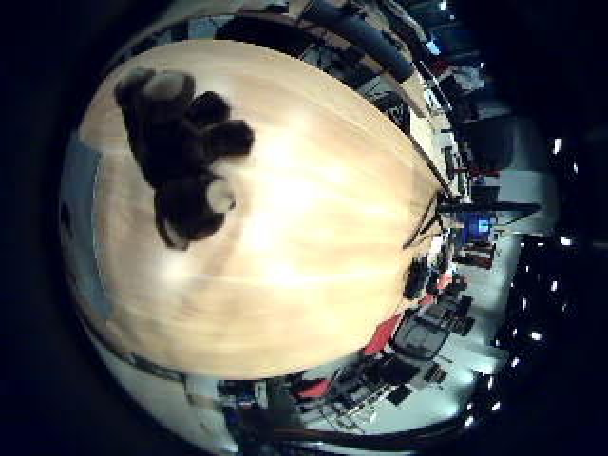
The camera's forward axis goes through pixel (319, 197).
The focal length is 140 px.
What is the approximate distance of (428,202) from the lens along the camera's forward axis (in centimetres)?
57.4

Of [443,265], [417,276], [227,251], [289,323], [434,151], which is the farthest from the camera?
[443,265]

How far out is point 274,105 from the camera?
0.638 ft

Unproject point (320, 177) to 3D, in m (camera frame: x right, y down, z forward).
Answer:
(0.002, -0.053, 0.244)

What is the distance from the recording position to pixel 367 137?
0.295 metres

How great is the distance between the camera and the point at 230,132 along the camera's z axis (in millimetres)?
135

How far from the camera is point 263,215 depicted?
0.202 m

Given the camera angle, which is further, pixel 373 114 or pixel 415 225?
pixel 415 225

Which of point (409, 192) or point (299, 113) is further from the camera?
point (409, 192)

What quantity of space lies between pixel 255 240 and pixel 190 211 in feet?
0.362

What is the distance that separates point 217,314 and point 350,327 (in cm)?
33.3

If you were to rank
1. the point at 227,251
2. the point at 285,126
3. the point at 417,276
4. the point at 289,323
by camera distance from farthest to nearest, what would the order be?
the point at 417,276 > the point at 289,323 > the point at 285,126 > the point at 227,251

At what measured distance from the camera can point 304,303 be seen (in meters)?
0.242

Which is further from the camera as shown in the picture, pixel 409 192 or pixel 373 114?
pixel 409 192

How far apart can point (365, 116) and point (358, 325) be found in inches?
21.99

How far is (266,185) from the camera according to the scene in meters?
0.202

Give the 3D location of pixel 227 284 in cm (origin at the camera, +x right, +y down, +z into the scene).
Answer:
(-14.0, 11.5, 17.6)

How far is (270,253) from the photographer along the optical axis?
209 mm

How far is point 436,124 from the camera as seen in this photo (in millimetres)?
658

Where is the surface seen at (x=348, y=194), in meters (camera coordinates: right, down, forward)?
(0.059, -0.026, 0.276)

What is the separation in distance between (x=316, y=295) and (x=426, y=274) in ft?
1.894

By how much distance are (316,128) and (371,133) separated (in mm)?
150

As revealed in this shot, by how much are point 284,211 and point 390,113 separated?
141.9cm
